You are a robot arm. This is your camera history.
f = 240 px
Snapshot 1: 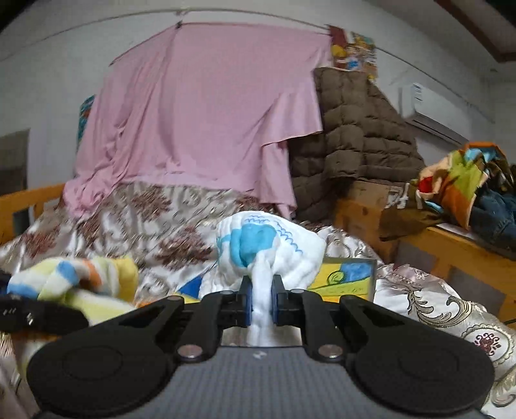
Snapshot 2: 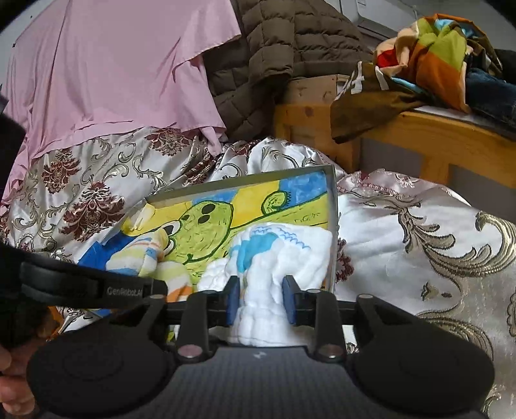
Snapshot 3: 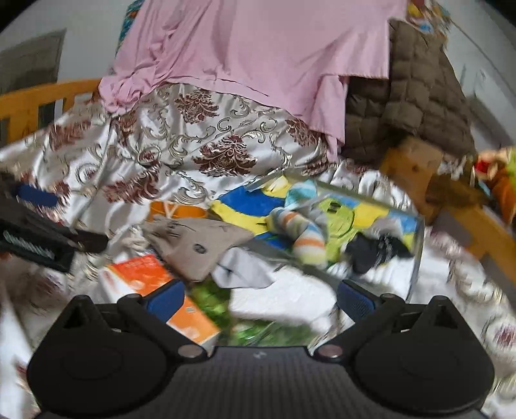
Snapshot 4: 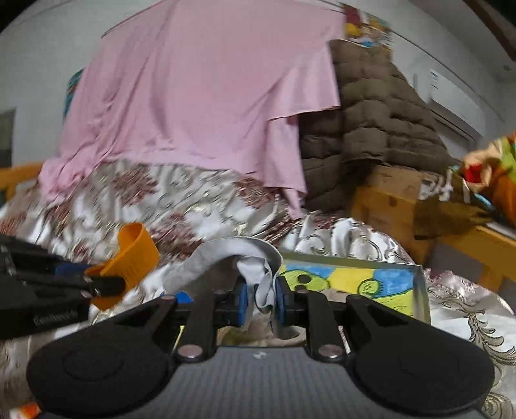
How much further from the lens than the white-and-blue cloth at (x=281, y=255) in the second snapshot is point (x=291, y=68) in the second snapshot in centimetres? approximately 32.3 centimetres
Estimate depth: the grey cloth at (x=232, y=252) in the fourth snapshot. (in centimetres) approximately 14.3 centimetres
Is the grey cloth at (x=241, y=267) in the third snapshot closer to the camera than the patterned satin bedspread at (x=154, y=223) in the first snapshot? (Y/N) Y
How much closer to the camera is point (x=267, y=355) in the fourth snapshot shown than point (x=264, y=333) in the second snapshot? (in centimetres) 5.5 centimetres
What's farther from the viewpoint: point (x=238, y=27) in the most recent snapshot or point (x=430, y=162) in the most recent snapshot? point (x=238, y=27) in the most recent snapshot
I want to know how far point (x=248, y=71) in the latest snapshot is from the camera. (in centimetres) approximately 91.0 centimetres
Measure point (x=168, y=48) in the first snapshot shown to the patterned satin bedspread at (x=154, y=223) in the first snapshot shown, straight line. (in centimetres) approximately 99.9 centimetres
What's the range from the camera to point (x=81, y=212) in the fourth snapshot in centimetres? approximately 47.0 centimetres
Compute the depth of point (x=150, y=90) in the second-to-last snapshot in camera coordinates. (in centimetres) approximately 79.0 centimetres
